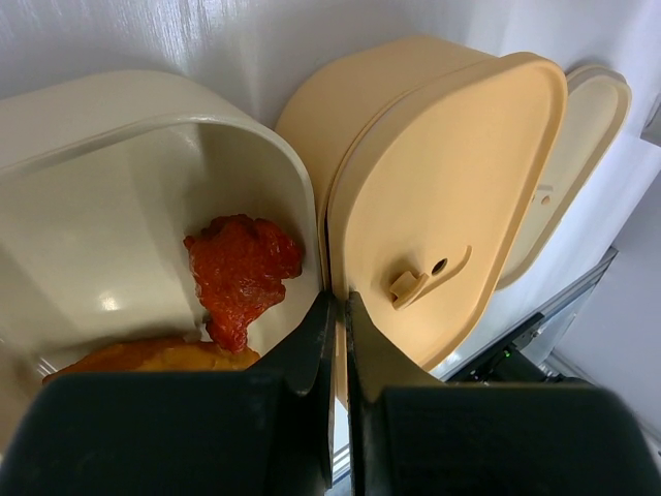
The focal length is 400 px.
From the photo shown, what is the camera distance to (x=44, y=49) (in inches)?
3.73

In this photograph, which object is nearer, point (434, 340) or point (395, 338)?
point (395, 338)

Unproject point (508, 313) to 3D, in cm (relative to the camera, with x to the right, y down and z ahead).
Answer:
(21.2, 8.0, 49.3)

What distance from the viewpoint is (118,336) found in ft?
0.496

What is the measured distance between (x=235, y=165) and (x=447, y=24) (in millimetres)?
109

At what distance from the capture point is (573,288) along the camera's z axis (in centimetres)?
63.9

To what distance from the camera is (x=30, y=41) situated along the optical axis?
9.3 cm

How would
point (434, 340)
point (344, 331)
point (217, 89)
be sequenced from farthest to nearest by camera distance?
point (434, 340) → point (217, 89) → point (344, 331)

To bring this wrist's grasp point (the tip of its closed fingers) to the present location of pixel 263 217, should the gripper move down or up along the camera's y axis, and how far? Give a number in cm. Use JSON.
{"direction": "up", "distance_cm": 3.0}

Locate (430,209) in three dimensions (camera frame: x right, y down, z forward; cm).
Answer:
(3.4, -1.4, 14.4)

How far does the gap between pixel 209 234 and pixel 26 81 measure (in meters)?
0.062

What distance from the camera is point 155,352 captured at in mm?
150

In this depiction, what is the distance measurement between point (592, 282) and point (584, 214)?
320 millimetres

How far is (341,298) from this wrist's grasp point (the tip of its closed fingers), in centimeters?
1.4

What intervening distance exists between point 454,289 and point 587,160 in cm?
20.2

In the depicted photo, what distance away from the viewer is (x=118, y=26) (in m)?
0.101

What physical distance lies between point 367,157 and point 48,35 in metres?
0.081

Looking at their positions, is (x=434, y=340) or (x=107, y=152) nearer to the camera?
(x=107, y=152)

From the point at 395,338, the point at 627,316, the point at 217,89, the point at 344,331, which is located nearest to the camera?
the point at 344,331

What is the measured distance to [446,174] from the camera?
0.136 meters

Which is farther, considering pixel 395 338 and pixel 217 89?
pixel 395 338

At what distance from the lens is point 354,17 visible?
0.138m

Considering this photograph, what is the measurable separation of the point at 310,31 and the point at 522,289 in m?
0.421

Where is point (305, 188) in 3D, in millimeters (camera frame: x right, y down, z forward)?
(-8, -16, 108)

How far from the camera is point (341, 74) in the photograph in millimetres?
132

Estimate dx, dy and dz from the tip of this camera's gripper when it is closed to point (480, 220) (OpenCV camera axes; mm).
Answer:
(61, -31, 24)

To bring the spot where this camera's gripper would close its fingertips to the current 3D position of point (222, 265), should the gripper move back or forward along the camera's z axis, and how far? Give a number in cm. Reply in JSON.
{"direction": "back", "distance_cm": 2.4}
